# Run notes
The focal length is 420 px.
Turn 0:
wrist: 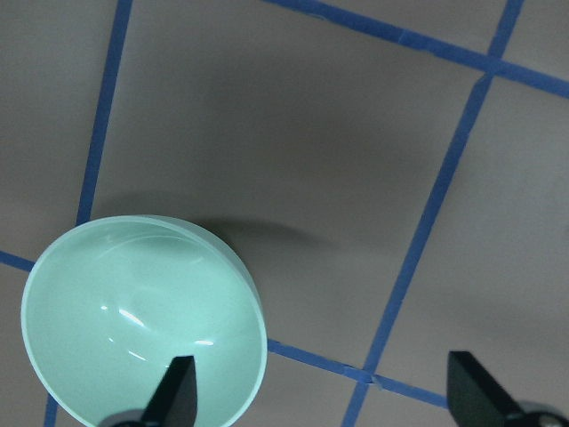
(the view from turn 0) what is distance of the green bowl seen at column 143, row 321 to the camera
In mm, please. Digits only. 305
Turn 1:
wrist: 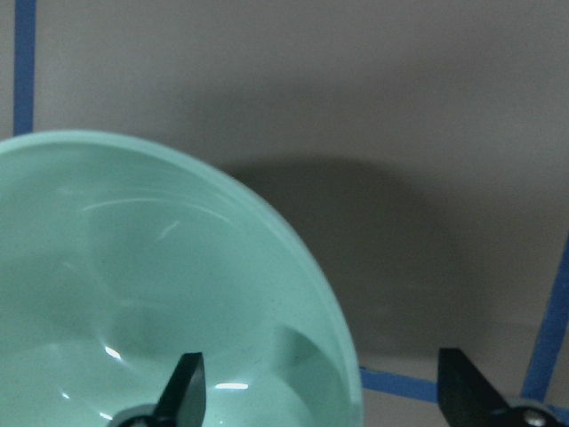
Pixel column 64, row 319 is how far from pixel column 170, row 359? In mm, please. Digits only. 49
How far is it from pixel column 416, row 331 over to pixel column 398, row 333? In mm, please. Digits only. 8
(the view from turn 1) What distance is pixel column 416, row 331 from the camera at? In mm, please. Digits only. 186
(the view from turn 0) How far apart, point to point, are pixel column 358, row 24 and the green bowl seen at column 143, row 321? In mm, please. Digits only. 251
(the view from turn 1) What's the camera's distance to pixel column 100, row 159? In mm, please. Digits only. 164
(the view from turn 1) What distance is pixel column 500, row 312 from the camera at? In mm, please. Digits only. 177
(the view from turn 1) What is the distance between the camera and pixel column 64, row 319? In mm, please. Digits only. 183
